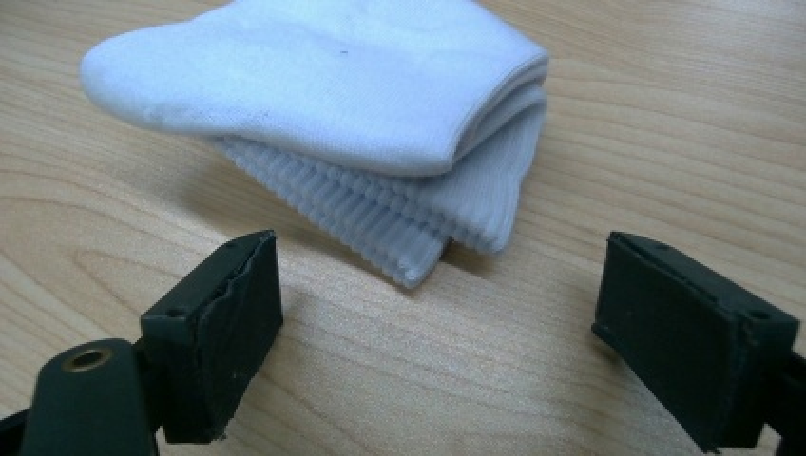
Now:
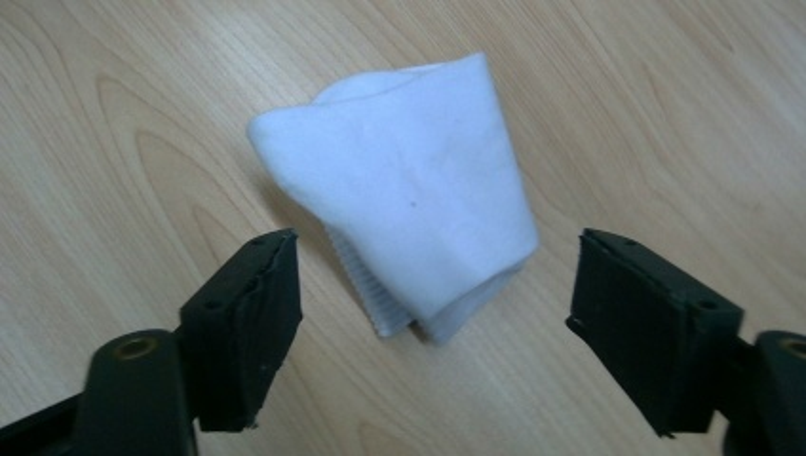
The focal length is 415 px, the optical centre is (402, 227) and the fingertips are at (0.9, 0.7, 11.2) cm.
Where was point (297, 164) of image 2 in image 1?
[157, 77]
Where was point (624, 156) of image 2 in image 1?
out of view
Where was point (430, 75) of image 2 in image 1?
out of view
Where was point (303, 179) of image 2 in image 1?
[173, 89]
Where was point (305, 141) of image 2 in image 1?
[163, 53]
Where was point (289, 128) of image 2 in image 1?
[134, 49]
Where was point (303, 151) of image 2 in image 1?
[164, 62]
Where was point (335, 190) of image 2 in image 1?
[226, 82]
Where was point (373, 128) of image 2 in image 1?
[258, 12]
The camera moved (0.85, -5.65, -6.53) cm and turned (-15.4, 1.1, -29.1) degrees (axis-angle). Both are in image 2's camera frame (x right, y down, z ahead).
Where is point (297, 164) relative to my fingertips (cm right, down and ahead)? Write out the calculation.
Match in image 1: (157, 77)
Lens distortion: small
Corrected for the turn = (157, 77) rotated by (15.4, -1.1, 29.1) degrees = (254, -198)
Parallax in y = -198 - 164 = -362 px
Pixels from centre = -198 - 227 = -425 px
Depth = (focal length * move down - pixels from centre * move ahead) / parallax = (415 * (-5.65) - (-425) * (-6.53)) / (-362) = (-2344.75 - 2775.25) / (-362) = -5120 / (-362) = 14.1 cm
Right of the camera = (x - centre x) * depth / focal length = (297 - 402) * 14.1 / 415 = -3.6 cm
Down from the camera = (y - centre y) * depth / focal length = (164 - 227) * 14.1 / 415 = -2.1 cm
From the fingertips = (right, down, depth) - fingertips = (-3.6, -2.1, 14.1) - (0.9, 0.7, 11.2) = (-4.5, -2.8, 2.9) cm
Between the fingers? no
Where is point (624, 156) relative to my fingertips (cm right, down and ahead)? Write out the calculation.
Match in image 1: out of view, so can't triangulate
Estimated depth: about 21.1 cm
Right of the camera = (x - centre x) * depth / focal length = (624 - 402) * 21.1 / 415 = 11.3 cm
Down from the camera = (y - centre y) * depth / focal length = (156 - 227) * 21.1 / 415 = -3.6 cm
From the fingertips = (right, down, depth) - fingertips = (11.3, -3.6, 21.1) - (0.9, 0.7, 11.2) = (10.4, -4.3, 9.9) cm
Between the fingers? no
